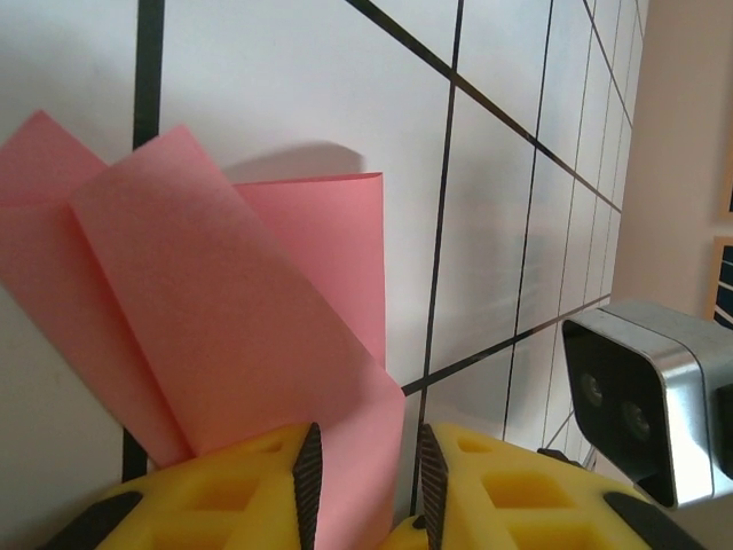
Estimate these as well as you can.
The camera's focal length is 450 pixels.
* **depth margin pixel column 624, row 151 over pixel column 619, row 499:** 442 millimetres.
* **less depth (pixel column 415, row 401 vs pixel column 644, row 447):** Pixel column 644, row 447.
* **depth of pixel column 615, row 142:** 441 millimetres.
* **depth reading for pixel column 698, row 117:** 550 millimetres.
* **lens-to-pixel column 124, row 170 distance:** 62 millimetres.
